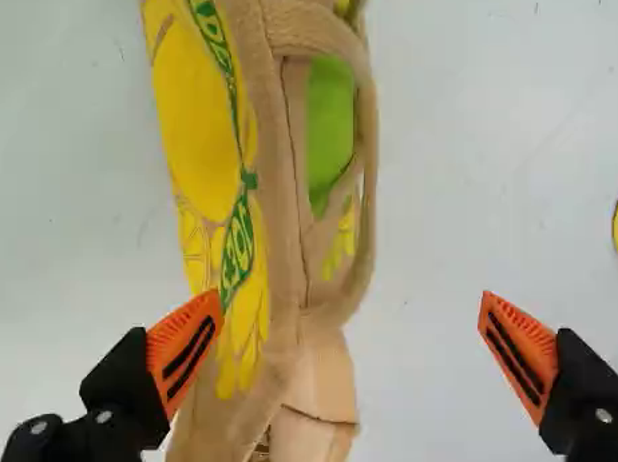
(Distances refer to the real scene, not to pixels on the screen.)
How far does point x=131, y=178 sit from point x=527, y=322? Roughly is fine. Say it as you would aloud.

forty-three centimetres

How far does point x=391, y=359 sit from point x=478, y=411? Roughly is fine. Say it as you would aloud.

twenty-three centimetres

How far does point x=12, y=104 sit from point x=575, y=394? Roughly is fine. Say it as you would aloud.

fifty-four centimetres

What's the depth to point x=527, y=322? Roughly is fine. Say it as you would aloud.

thirteen centimetres

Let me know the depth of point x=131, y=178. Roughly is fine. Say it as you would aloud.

forty-one centimetres

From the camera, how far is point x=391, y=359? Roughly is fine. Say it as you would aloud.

fifty-one centimetres

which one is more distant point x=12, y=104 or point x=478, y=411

point x=478, y=411

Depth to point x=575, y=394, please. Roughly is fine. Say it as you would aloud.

ten centimetres

